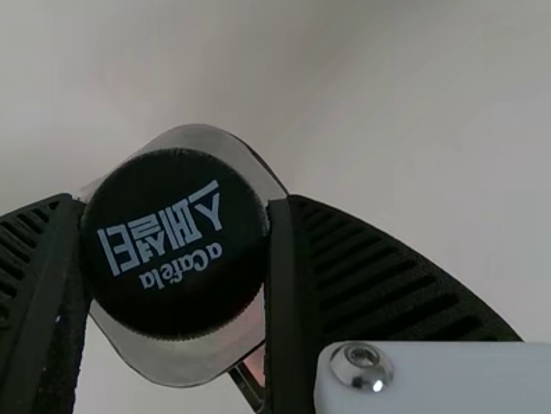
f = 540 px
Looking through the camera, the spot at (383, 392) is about 69 millimeters away.
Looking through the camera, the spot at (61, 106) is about 330 millimeters away.
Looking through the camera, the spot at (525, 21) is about 373 millimeters away.
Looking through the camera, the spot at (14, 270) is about 95 millimeters away.
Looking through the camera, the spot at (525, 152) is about 350 millimeters away.
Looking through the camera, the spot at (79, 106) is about 331 millimeters away.
